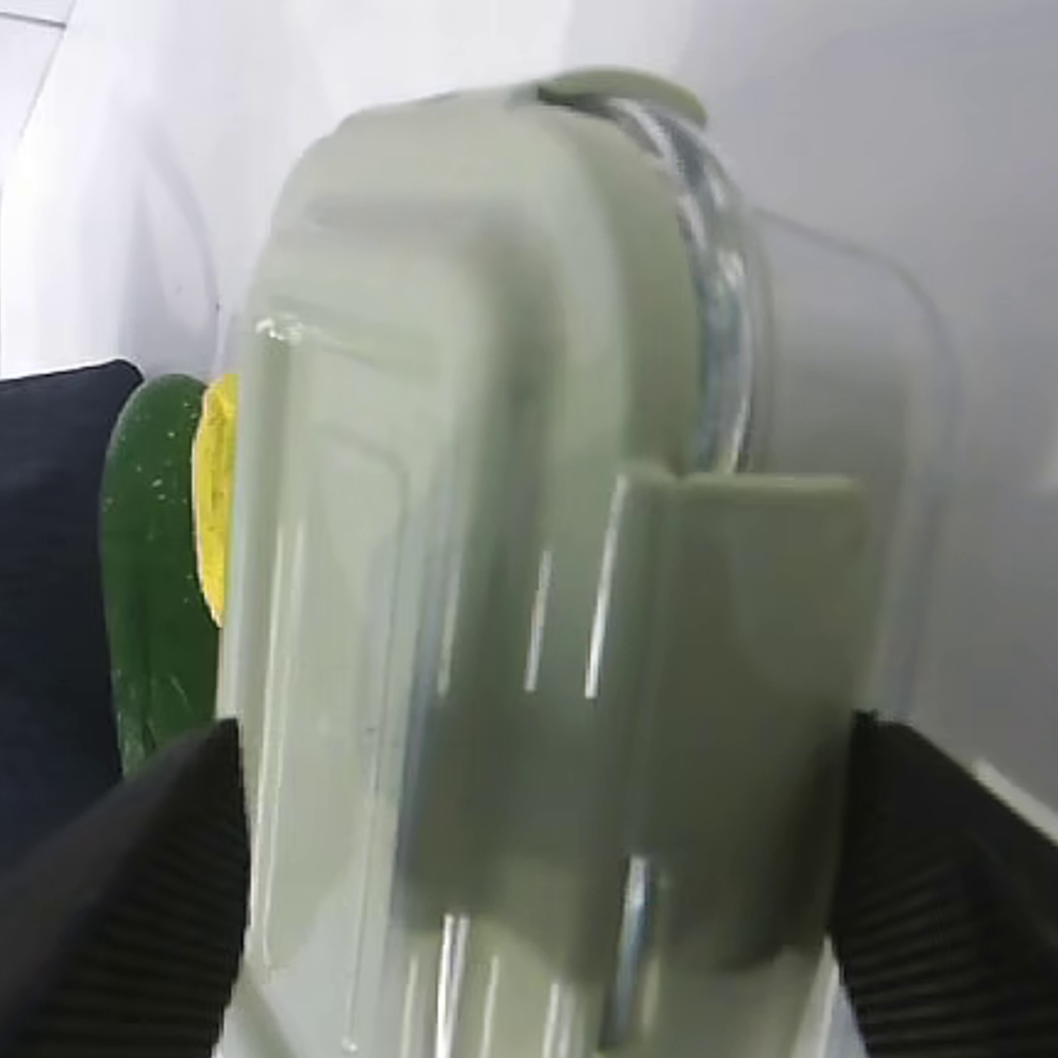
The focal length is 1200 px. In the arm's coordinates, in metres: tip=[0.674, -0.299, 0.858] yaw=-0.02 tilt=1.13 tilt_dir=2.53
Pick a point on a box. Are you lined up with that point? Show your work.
Box: pixel (493, 690)
Going straight down, the gripper lands at: (532, 799)
Error right in the picture ~ 0.010 m (measured parallel to the ground, though from here the point appears left of the landing spot)
Error up in the picture ~ 0.011 m
Picture right, in the arm's axes = (cos(yaw), sin(yaw)) = (cos(-0.02), sin(-0.02)) = (1.000, -0.020)
Picture up, in the arm's axes = (-sin(yaw), cos(yaw)) = (0.020, 1.000)
Move = error right * picture right + error up * picture up = 0.010 * (1.000, -0.020) + 0.011 * (0.020, 1.000) = (0.010, 0.011) m
New position = tip + move = (0.674, -0.299) + (0.010, 0.011) = (0.684, -0.288) m
Distance to move = sqrt(0.010**2 + 0.011**2) = 0.015 m
Lined up (within 0.02 m)? 0.015 < 0.02, so yes
